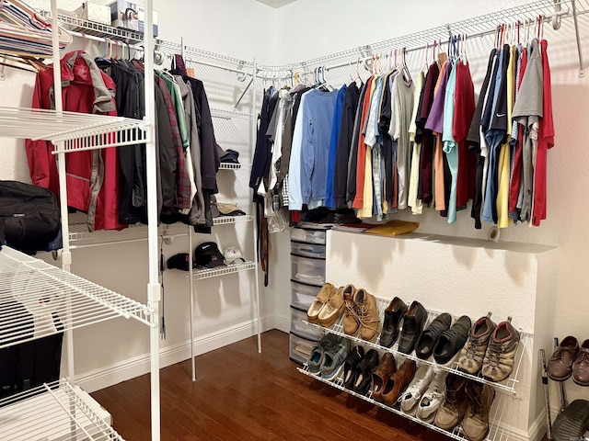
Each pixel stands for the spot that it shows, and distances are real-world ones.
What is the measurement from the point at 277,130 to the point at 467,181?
1216mm

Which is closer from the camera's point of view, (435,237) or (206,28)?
(435,237)

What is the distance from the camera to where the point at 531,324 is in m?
1.91

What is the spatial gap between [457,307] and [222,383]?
4.75 ft

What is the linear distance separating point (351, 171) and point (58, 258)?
1.63 metres

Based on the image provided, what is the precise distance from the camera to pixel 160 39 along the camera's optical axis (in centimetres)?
260

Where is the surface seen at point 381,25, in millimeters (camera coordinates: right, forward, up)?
(559, 2746, 1258)

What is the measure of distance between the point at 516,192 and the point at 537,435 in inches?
46.4

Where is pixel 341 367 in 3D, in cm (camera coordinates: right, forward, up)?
(27, 244, -84)

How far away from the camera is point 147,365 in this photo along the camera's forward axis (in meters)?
2.75

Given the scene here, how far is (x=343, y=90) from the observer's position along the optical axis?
2.56 m

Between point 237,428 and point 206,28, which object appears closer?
point 237,428

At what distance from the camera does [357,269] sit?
2.53 m

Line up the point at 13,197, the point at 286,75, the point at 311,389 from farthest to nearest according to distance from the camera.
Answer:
the point at 286,75, the point at 311,389, the point at 13,197

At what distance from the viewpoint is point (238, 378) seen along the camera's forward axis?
265 cm

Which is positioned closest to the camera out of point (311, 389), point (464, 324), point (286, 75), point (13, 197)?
point (13, 197)

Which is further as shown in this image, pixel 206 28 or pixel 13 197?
pixel 206 28

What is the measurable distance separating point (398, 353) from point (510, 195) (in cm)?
92

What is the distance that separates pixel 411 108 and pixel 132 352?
2.22m

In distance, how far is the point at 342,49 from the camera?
2.98m

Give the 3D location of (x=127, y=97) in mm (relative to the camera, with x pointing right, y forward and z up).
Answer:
(-848, 2168, 624)

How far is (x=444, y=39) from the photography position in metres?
2.48

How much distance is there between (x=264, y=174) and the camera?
2.83 m
